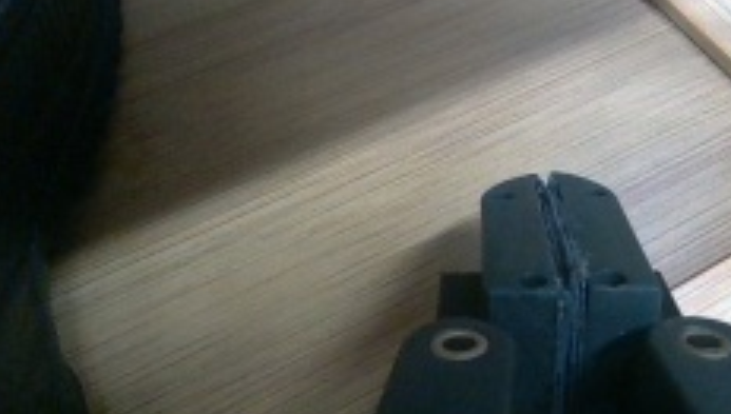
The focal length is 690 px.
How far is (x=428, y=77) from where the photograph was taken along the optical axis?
0.453 feet

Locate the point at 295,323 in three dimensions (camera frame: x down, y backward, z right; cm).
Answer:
(1.9, -11.2, -1.1)

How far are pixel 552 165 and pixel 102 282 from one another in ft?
0.26

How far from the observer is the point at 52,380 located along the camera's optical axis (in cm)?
10.3

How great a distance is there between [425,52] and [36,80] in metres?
0.07

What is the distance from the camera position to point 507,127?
129 mm

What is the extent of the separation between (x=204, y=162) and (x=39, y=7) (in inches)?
1.43

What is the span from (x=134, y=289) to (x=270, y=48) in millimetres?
57

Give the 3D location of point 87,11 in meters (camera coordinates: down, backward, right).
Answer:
(-0.037, -0.141, -0.052)

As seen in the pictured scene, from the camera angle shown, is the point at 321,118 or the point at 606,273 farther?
the point at 321,118

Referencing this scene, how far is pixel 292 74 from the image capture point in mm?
143

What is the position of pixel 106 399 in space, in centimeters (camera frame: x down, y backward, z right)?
(2.9, -10.9, -3.8)

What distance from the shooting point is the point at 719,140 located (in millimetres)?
120

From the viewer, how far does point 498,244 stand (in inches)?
3.20

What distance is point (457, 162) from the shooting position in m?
0.13

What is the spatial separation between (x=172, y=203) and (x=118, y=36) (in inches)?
1.78

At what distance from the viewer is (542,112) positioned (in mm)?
130

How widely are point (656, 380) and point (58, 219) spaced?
0.339 feet

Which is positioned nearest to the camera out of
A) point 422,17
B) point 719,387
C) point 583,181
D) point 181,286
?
point 719,387

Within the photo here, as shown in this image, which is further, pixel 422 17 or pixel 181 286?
pixel 422 17

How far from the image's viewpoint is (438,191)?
12.3 centimetres

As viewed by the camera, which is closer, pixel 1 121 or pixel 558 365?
pixel 558 365

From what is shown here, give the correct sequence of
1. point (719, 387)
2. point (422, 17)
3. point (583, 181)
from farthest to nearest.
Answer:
point (422, 17) → point (583, 181) → point (719, 387)
